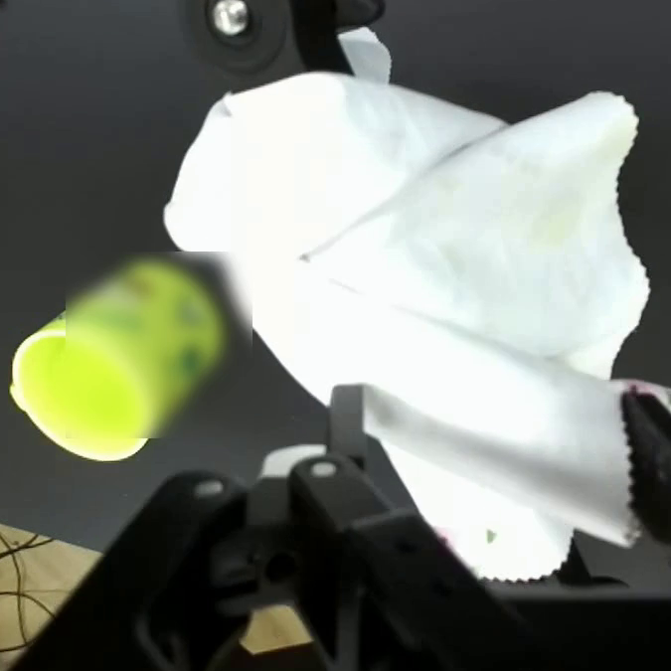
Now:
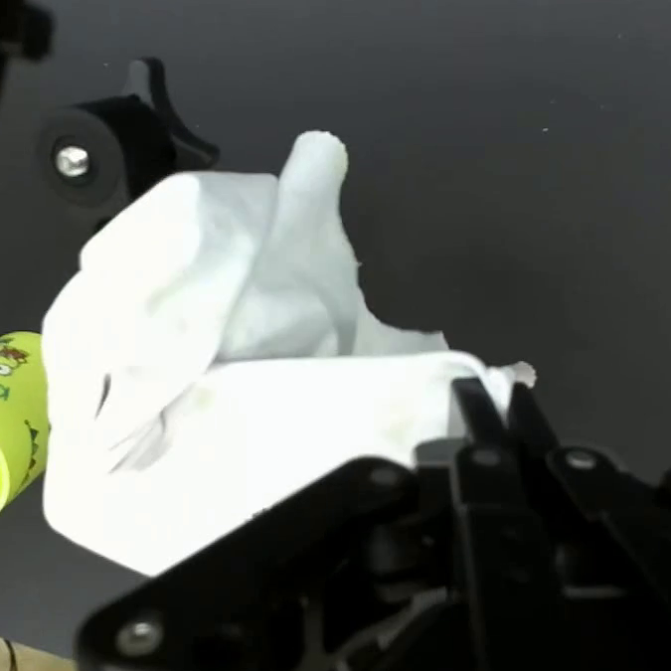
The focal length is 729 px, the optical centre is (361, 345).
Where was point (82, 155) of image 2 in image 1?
[240, 8]
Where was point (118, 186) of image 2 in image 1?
[285, 46]
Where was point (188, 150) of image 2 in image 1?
out of view
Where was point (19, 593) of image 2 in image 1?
hidden
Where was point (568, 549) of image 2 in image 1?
on the gripper
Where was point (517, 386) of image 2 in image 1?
moved
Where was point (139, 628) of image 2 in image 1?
on the gripper
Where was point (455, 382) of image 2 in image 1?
moved
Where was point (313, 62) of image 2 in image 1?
out of view
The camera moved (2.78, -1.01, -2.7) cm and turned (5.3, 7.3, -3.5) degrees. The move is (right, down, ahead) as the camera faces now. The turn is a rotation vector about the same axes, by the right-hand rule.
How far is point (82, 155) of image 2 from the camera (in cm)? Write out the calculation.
Match in image 1: (240, 8)
Lens distortion: small
With the camera's turn undone = (240, 8) rotated by (-5.3, -7.3, 3.5) degrees = (167, 69)
Shift in y = 69 - 155 = -86 px
Pixels from centre = 69 - 345 = -276 px
Depth = (focal length * move down - pixels from centre * move ahead) / shift = (729 * (-1.01) - (-276) * (-2.7)) / (-86) = (-736.29 - 745.2) / (-86) = -1481.49 / (-86) = 17.2 cm
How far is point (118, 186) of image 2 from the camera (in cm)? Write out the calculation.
Match in image 1: (285, 46)
Lens distortion: small
With the camera's turn undone = (285, 46) rotated by (-5.3, -7.3, 3.5) degrees = (210, 110)
Shift in x = 210 - 118 = 92 px
Pixels from centre = 210 - 361 = -151 px
Depth = (focal length * move right - pixels from centre * move ahead) / shift = (729 * 2.78 - (-151) * (-2.7)) / 92 = (2026.62 - 407.7) / 92 = 1618.92 / 92 = 17.6 cm
